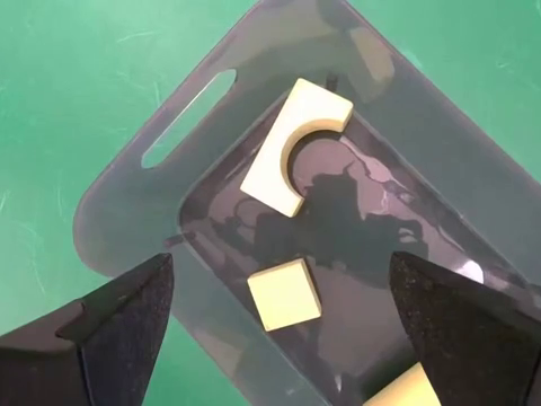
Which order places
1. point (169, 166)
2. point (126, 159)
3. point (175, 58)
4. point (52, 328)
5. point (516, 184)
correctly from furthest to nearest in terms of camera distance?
point (175, 58)
point (516, 184)
point (169, 166)
point (126, 159)
point (52, 328)

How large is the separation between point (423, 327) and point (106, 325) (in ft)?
0.24

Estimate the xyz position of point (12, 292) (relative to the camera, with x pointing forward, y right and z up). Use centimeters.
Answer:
(23.4, -17.6, -6.1)

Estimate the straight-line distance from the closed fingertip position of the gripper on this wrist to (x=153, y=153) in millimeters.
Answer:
76

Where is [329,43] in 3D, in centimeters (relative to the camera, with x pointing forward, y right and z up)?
(15.8, 2.5, 6.8)

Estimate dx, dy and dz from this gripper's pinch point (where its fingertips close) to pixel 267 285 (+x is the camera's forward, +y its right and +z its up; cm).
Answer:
(7.9, -0.5, -2.4)

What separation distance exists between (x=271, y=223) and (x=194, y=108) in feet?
0.27

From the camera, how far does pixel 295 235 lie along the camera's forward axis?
0.664 ft

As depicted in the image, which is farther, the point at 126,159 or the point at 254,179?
the point at 254,179

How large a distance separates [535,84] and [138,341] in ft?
0.69

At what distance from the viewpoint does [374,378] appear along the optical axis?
19.7cm

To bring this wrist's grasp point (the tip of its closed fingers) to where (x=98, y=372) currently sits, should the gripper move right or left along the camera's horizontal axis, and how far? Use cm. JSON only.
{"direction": "left", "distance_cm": 3.3}

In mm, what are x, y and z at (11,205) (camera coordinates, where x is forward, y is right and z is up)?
(232, -175, -2)

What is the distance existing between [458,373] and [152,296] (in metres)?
0.07

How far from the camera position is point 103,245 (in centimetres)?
14.5

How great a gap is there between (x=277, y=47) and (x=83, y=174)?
148mm

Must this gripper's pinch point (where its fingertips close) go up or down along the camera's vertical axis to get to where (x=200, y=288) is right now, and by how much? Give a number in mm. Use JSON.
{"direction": "down", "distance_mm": 31}

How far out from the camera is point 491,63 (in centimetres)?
18.9

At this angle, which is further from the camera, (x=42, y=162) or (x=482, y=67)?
(x=42, y=162)

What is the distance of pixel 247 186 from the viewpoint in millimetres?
175

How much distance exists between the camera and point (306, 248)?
0.20 m

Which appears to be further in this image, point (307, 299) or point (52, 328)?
point (307, 299)

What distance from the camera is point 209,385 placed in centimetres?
21.5

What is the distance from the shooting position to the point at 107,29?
21.9cm

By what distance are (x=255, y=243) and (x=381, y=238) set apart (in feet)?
0.22

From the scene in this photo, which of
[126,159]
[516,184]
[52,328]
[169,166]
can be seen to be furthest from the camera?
[516,184]

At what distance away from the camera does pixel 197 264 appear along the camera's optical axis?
0.21 metres
